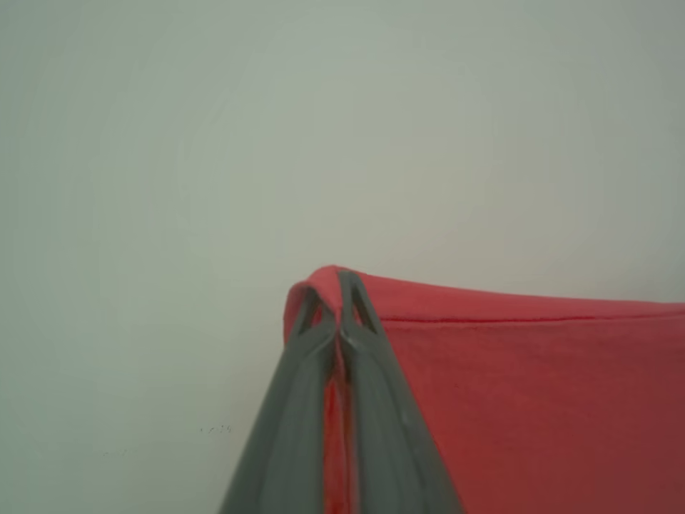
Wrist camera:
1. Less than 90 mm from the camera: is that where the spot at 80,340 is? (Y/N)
N
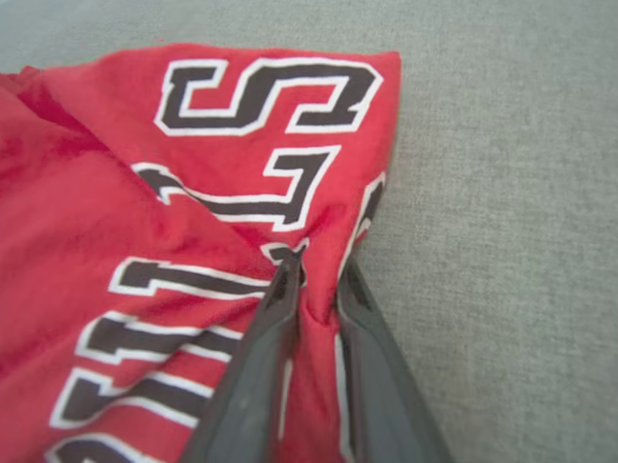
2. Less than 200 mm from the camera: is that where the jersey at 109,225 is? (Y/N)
Y
